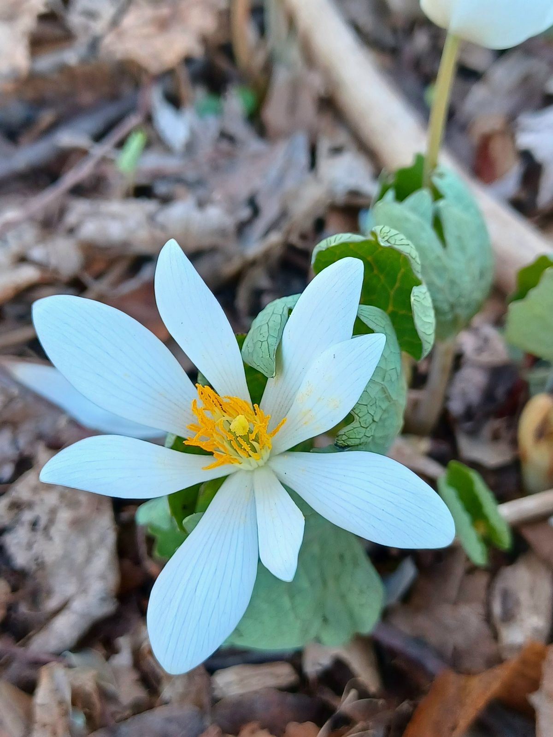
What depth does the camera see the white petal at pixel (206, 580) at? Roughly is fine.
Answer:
It's 10 centimeters away.
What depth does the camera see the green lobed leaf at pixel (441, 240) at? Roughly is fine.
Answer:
It's 12 centimeters away.
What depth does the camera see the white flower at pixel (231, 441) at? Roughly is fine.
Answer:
It's 10 centimeters away.
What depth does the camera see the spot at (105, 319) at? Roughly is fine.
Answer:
It's 10 centimeters away.
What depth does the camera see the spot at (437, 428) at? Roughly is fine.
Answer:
It's 14 centimeters away.
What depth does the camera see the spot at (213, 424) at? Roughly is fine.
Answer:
It's 10 centimeters away.
